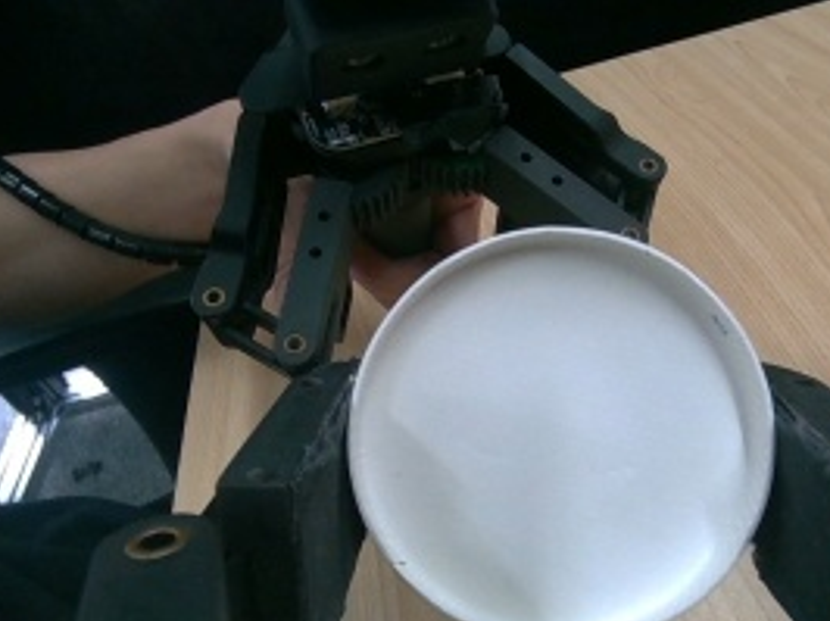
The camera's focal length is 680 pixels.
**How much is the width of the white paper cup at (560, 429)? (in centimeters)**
5.3cm

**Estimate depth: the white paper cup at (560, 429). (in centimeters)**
8.8cm

